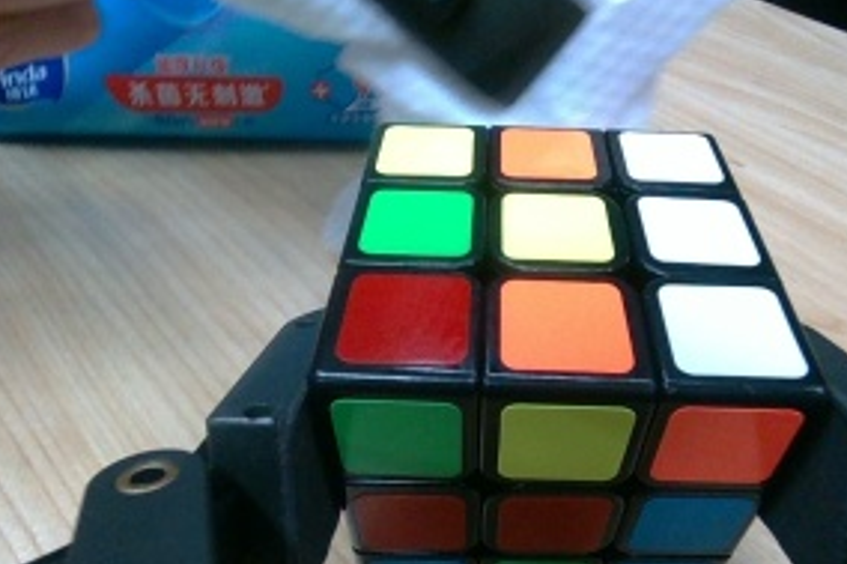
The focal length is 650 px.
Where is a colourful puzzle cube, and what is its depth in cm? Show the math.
Location: (571, 389)
Edges: (317, 362), (815, 368)
Apparent size = sqrt((815 - 317)^2 + (368 - 362)^2) = 498 px
Physical size ≈ 5.5 cm
Distance = focal length * physical size / apparent size = 650 * 5.5 / 498 = 7.2 cm
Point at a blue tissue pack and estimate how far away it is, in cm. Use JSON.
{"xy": [189, 73], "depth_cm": 22.4}
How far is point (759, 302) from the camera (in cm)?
7.8
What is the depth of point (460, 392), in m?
0.070
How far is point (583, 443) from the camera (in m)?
0.075
